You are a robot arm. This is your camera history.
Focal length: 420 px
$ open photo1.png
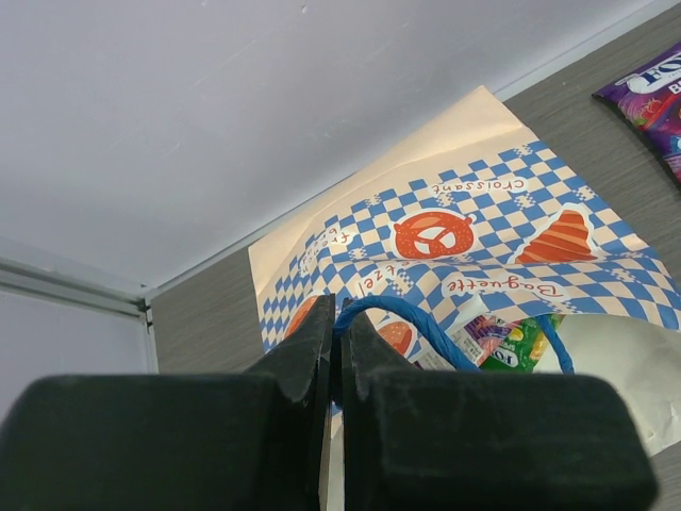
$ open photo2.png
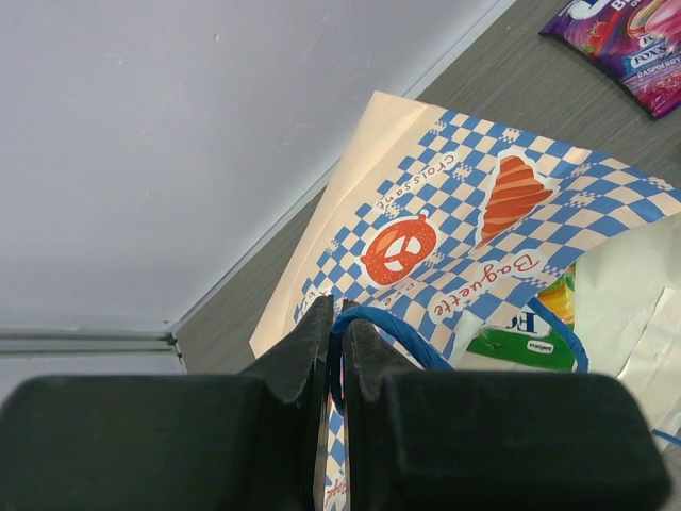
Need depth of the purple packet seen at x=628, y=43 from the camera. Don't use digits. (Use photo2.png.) Thirty-eight centimetres
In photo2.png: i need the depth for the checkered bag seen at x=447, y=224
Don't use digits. Twenty-five centimetres
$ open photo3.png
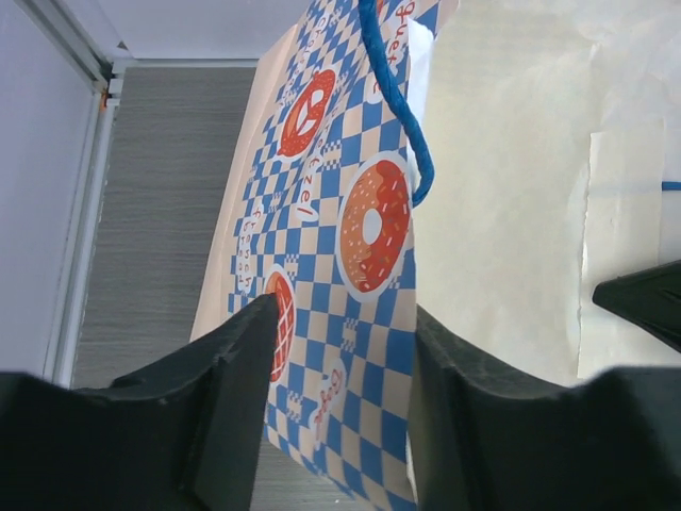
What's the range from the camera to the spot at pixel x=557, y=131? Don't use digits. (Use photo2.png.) Forty-three centimetres
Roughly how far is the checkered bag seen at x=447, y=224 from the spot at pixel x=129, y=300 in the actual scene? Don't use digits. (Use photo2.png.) Fifty-four centimetres
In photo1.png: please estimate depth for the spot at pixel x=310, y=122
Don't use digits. Forty-nine centimetres
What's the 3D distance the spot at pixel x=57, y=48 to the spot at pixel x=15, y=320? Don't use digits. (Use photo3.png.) Thirty-two centimetres
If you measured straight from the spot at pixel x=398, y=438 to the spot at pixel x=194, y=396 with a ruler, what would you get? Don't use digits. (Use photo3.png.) Seven centimetres
